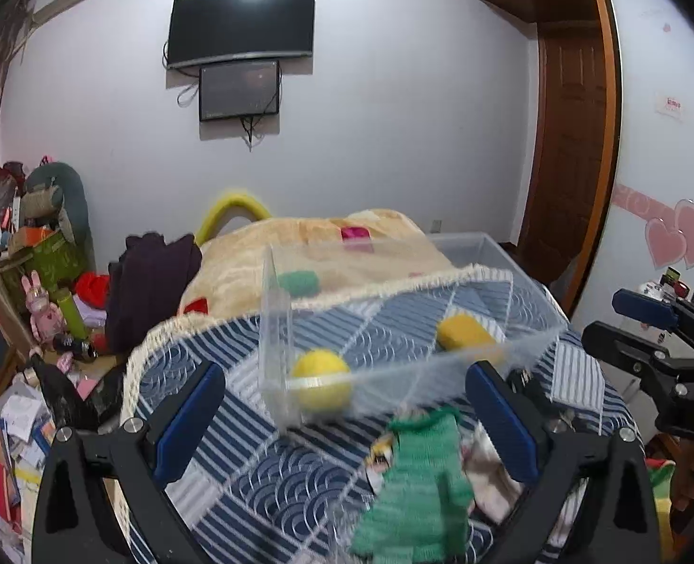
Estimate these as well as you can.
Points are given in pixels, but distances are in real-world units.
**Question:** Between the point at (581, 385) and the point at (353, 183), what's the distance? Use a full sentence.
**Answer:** The Euclidean distance from the point at (581, 385) to the point at (353, 183) measures 154.7 centimeters.

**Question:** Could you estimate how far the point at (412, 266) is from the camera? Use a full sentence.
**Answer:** The range from the camera to the point at (412, 266) is 33.1 centimeters.

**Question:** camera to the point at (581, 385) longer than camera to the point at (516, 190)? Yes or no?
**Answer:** No.

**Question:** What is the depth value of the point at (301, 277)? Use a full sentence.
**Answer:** The point at (301, 277) sits 30.8 centimeters from the camera.

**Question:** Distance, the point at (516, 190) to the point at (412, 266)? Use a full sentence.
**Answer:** The vector from the point at (516, 190) to the point at (412, 266) has a length of 223.4 centimeters.

